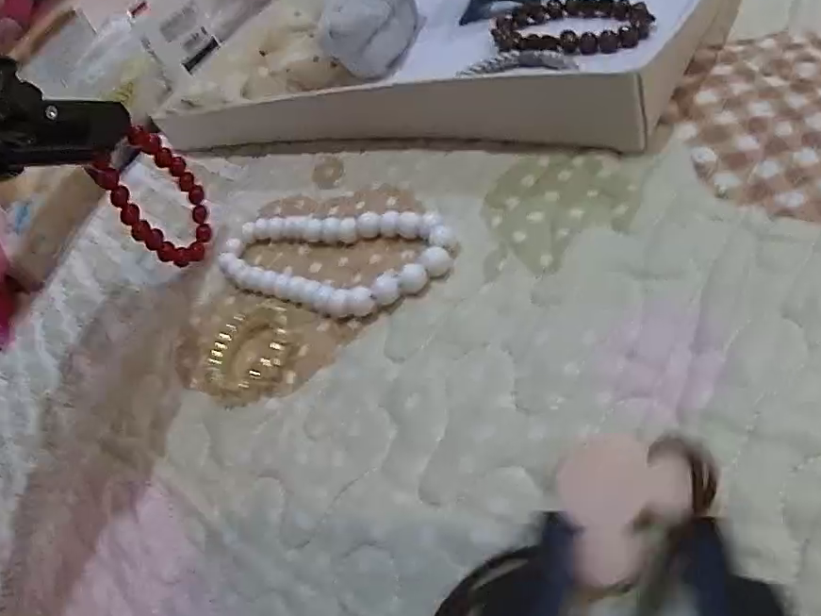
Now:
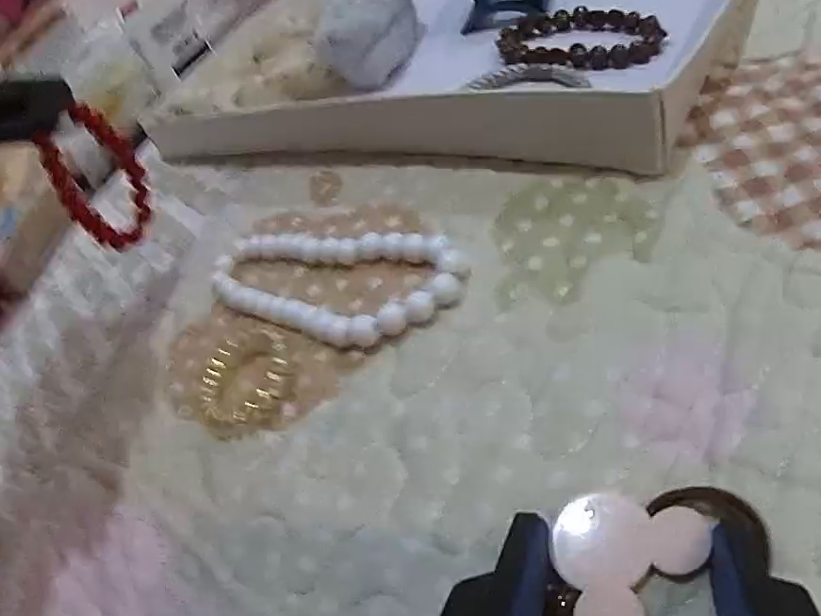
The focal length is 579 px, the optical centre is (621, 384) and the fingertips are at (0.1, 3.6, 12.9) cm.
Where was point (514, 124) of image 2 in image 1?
[503, 108]
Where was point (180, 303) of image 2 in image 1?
[191, 284]
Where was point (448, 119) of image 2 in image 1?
[441, 104]
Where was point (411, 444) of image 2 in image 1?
[401, 406]
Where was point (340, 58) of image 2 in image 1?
[342, 50]
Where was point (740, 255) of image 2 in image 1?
[717, 224]
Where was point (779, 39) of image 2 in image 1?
[764, 20]
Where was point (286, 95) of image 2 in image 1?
[291, 86]
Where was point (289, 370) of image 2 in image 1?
[291, 340]
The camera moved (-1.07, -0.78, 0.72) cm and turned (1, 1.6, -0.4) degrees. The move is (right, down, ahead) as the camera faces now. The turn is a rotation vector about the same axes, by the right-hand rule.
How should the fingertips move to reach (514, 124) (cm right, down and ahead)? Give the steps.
In image 1: (503, 108)
Lens distortion: too large to triangulate
Depth by eye ~ 18.3 cm
Right of the camera ~ -3.7 cm
Down from the camera ~ -9.0 cm
From the fingertips = (right, down, depth) - fingertips = (-3.7, -9.0, 18.3) - (0.1, 3.6, 12.9) = (-3.8, -12.6, 5.4) cm
If I closed now, would that point be between the fingertips? no
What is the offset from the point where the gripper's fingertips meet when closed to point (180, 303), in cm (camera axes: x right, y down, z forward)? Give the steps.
In image 1: (191, 284)
Lens distortion: too large to triangulate
Depth by eye ~ 19.4 cm
Right of the camera ~ -19.0 cm
Down from the camera ~ -3.5 cm
From the fingertips = (right, down, depth) - fingertips = (-19.0, -3.5, 19.4) - (0.1, 3.6, 12.9) = (-19.1, -7.1, 6.5) cm
If I closed now, would that point be between the fingertips? no
